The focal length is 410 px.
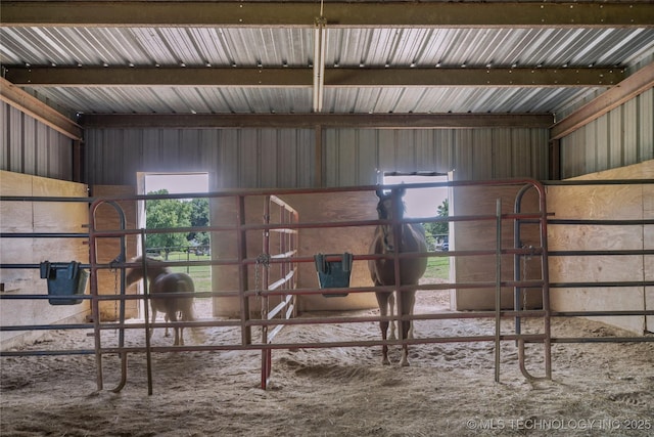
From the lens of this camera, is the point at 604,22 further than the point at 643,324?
No

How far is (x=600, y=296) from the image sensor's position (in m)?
6.30

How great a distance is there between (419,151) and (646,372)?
546 centimetres

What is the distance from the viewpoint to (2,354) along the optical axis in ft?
11.5

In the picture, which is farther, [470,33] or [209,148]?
[209,148]

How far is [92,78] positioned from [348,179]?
466cm

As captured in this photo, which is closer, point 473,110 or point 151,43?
point 151,43

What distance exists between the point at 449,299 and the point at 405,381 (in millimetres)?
5731

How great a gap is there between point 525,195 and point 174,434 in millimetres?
7704

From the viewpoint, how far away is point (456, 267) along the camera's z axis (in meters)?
7.91

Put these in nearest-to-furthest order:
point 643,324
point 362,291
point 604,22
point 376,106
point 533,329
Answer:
point 362,291
point 604,22
point 643,324
point 533,329
point 376,106

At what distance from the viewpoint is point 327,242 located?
7.86 metres

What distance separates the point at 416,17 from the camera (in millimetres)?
4512

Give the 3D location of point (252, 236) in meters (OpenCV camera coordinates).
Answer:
(-1.41, 0.35, 7.82)

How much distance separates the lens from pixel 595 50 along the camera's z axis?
18.3 feet

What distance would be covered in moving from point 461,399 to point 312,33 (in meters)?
4.37

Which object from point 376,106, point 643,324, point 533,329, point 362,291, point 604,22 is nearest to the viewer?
point 362,291

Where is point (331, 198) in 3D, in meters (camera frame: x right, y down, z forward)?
(0.09, -0.40, 7.97)

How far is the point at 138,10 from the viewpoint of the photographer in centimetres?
442

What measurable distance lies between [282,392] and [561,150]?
751 cm

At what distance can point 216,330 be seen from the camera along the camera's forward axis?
6422 millimetres

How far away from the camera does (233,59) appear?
589cm

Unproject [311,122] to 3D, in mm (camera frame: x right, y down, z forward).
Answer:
(-316, -1914, 8188)
